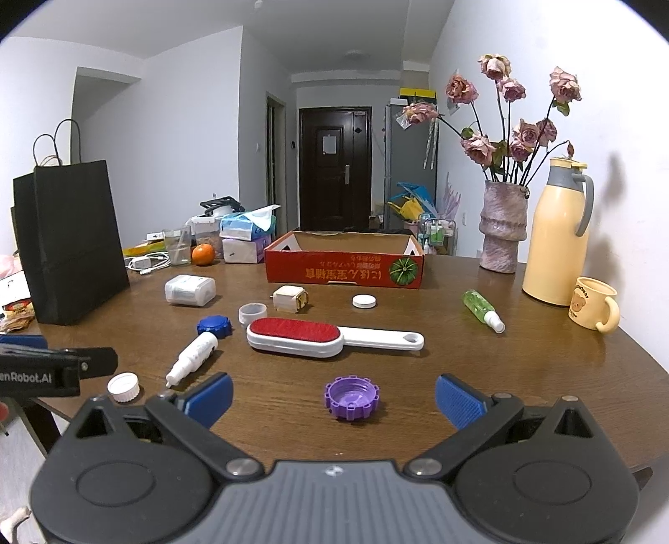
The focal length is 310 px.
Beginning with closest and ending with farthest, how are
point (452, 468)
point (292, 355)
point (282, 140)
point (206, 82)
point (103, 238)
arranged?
1. point (452, 468)
2. point (292, 355)
3. point (103, 238)
4. point (206, 82)
5. point (282, 140)

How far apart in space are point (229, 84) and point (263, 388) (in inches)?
126.90

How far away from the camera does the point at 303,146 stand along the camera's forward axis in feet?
15.090

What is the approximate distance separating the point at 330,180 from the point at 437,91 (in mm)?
2487

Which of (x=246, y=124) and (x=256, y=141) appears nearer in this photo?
(x=246, y=124)

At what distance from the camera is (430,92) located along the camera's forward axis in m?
2.712

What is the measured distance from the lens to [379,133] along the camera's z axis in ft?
14.320

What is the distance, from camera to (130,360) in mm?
367

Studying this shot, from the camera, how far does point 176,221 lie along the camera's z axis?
3.015 m

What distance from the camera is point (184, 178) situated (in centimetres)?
282.1

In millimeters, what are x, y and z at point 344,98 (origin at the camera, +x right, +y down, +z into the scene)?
(142, -3236, 4186)

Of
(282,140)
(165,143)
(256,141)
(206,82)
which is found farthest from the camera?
(282,140)

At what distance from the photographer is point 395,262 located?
1.978 feet

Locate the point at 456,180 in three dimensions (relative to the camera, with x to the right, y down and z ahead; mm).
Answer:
(948, -951, 2171)

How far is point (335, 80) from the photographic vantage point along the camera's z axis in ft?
13.269

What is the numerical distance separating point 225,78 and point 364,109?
2.541 m

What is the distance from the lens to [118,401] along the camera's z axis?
284mm

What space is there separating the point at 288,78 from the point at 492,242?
4.660 metres

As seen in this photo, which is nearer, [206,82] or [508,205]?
[508,205]

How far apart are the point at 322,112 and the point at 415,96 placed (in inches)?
81.61

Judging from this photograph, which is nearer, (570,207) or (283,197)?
(570,207)

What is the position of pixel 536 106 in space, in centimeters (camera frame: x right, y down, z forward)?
(77.0, -75.1, 82.4)

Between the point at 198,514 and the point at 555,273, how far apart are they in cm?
68.7
